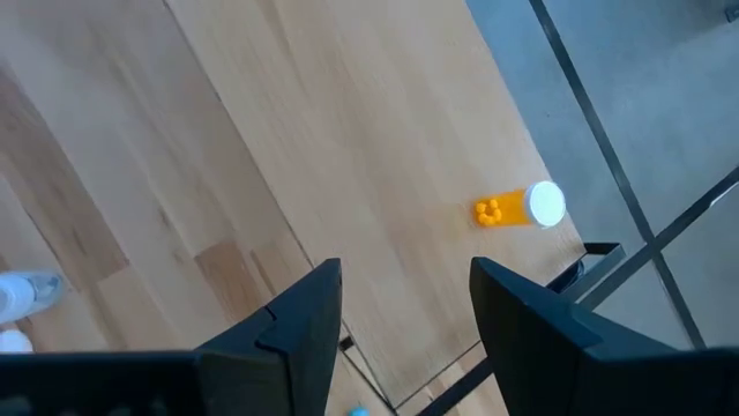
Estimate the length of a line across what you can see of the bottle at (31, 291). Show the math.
Physical size ≈ 3.1 cm
Edges: (31, 272), (31, 313)
Apparent size = 313 - 272 = 41 px
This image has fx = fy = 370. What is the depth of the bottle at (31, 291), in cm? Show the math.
Distance from the camera = focal length · physical size / apparent size = 370 · 3.1 / 41 = 28.0 cm
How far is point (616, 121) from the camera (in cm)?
175.2
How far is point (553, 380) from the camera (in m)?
0.066
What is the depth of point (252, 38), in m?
0.229
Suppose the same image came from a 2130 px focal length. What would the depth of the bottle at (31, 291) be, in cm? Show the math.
Distance from the camera = focal length · physical size / apparent size = 2130 · 3.1 / 41 = 161.0 cm
